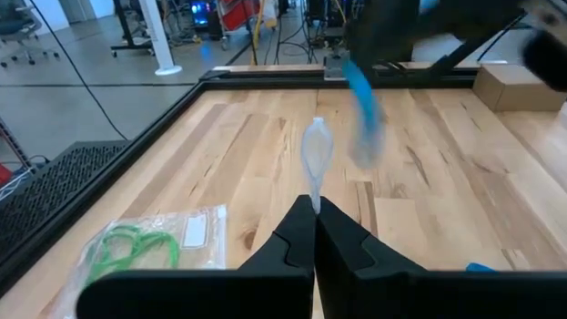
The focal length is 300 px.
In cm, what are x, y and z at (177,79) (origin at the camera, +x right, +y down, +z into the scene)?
(-112.9, -84.4, 313.4)

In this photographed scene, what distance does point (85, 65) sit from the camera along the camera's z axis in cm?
394.2

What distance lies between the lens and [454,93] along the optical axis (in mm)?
587

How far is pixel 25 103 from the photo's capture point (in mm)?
2941

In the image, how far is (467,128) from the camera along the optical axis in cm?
47.5

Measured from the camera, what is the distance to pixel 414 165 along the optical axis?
1.326 feet

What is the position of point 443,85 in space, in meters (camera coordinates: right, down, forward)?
(0.333, -0.154, 0.606)

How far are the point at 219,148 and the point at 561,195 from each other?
45.6cm

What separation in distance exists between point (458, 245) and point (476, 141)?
221 mm

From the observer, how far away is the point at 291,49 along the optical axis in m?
3.319

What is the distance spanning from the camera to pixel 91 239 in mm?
330

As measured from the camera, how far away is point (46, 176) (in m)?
0.725

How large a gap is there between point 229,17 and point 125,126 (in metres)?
1.999

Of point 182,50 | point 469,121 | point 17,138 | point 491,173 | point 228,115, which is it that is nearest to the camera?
point 491,173

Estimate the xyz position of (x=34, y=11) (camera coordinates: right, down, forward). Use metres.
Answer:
(-3.635, -2.156, 4.312)

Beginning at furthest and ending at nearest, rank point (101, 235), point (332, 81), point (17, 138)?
point (17, 138)
point (332, 81)
point (101, 235)

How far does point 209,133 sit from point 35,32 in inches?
222.70

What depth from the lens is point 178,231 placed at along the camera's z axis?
0.328 m

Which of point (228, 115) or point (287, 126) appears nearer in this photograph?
point (287, 126)

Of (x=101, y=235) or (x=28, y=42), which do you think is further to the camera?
(x=28, y=42)

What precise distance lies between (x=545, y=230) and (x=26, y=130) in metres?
3.194

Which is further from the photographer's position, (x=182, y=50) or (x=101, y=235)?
(x=182, y=50)

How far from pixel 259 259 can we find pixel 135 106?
2919mm
